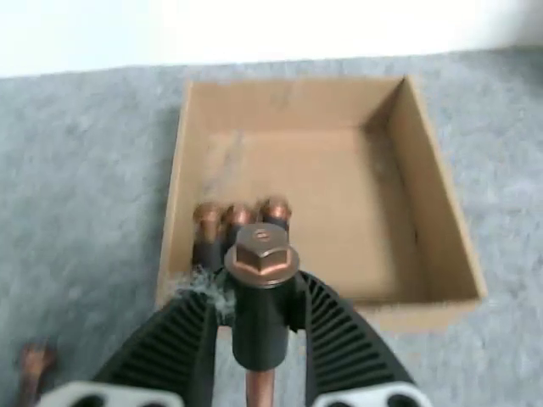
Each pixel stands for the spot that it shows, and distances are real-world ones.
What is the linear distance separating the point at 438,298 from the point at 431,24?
0.876ft

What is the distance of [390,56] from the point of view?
38.7 cm

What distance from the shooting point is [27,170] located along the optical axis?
292mm

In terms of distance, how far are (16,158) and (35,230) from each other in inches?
2.94

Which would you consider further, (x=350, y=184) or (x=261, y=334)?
(x=350, y=184)

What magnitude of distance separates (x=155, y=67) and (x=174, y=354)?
0.336 meters

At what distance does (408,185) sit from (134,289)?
0.651 ft

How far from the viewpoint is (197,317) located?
0.100 metres

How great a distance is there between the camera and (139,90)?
347 millimetres

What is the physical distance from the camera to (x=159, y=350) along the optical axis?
8.8cm

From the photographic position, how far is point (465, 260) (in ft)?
0.668

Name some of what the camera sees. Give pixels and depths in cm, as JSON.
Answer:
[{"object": "cardboard box", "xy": [424, 170], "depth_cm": 25.3}]

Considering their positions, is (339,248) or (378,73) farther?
(378,73)

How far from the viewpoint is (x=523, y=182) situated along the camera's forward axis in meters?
0.299

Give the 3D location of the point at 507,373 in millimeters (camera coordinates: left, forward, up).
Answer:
(-129, 218, -97)

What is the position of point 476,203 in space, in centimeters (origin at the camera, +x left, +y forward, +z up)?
(-14.5, 28.6, 0.0)

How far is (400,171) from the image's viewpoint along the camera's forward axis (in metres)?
0.294
